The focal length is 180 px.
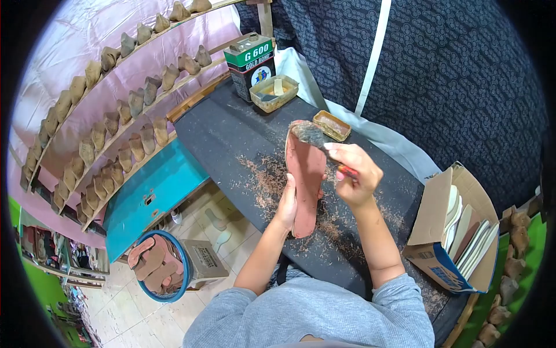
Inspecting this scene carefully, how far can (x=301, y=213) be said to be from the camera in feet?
1.156

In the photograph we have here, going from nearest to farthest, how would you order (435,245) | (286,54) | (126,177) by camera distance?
1. (435,245)
2. (126,177)
3. (286,54)

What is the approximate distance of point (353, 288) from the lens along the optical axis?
364 millimetres

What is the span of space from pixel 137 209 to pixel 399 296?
3.924 feet

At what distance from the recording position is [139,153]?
59.6 cm

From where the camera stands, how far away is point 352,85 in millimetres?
605

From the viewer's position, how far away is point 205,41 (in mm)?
872

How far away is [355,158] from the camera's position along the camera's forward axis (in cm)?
19.2

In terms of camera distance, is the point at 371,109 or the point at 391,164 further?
the point at 371,109

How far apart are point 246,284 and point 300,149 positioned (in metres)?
0.315

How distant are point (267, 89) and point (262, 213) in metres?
0.507

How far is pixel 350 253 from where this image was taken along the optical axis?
1.358 feet

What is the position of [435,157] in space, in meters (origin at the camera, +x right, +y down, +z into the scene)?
(0.660, -0.063, 0.554)

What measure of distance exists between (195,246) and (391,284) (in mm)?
1125

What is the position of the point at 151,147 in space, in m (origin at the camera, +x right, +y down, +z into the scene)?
(-0.572, -0.108, 0.617)

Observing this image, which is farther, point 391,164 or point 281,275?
point 391,164

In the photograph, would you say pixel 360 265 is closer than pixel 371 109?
Yes

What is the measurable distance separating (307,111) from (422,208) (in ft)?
1.719

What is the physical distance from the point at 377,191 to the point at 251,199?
0.388m

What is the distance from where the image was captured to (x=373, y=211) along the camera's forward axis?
26.4 centimetres

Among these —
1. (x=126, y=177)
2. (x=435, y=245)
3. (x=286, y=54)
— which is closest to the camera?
(x=435, y=245)

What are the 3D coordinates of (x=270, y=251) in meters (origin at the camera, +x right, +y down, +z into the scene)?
(-0.025, 0.166, 0.347)

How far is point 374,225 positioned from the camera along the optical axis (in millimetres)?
268
